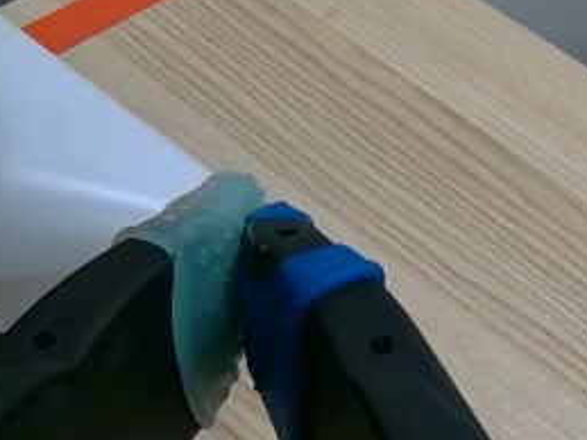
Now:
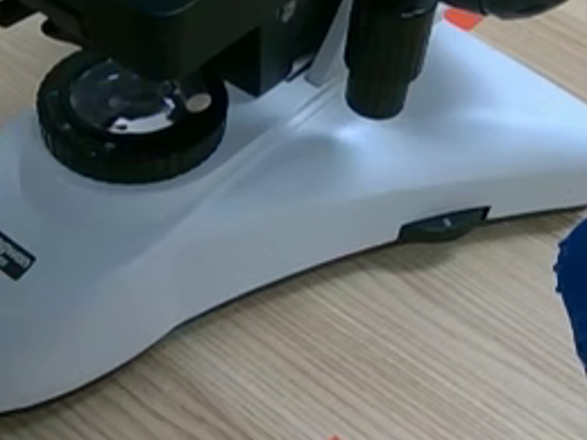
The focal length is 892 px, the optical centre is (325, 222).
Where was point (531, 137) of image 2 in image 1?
[54, 211]
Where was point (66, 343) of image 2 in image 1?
out of view
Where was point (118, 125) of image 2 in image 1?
out of view
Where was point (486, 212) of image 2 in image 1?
out of view
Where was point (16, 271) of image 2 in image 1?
out of view
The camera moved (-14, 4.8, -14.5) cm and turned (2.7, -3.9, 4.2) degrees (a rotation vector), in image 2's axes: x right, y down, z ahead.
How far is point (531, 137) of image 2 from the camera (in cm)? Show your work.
In image 1: (54, 211)
Lens distortion: small
With the camera's turn undone = (54, 211) rotated by (-2.7, 3.9, -4.2) degrees = (120, 270)
Shift in x = 120 − 531 = -411 px
Pixels from centre = 120 − 325 = -205 px
Depth = (focal length × move right − pixels from centre × move ahead) ÷ shift = (892 × (-14) − (-205) × (-14.5)) ÷ (-411) = (-12488 − 2972.5) ÷ (-411) = -15460.5 ÷ (-411) = 37.6 cm
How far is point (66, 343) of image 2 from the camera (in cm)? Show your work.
In image 1: out of view, so can't triangulate
Depth by eye ≈ 29.6 cm
